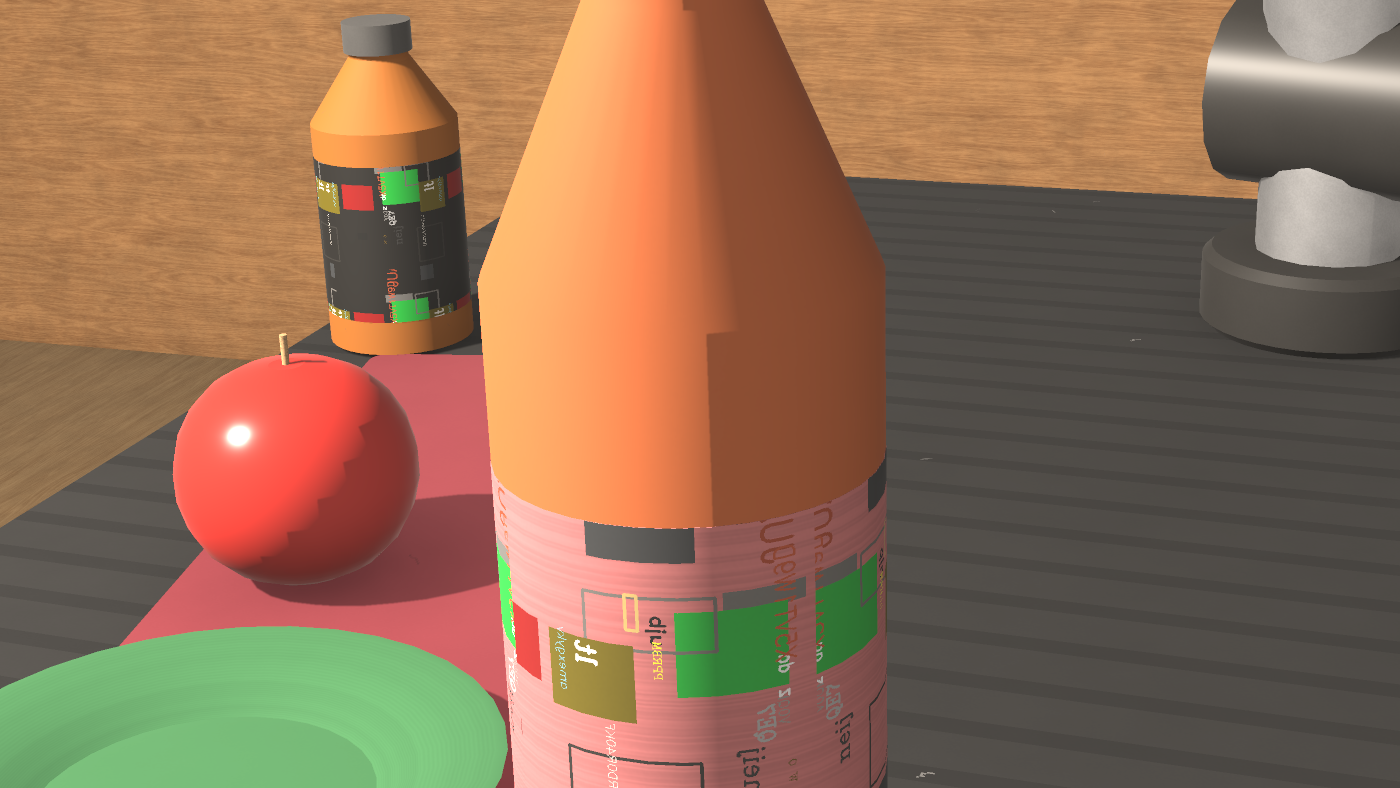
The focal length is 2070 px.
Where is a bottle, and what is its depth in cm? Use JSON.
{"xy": [390, 198], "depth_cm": 89.4}
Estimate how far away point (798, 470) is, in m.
0.37
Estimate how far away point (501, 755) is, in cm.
55.8
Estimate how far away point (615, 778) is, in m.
0.39
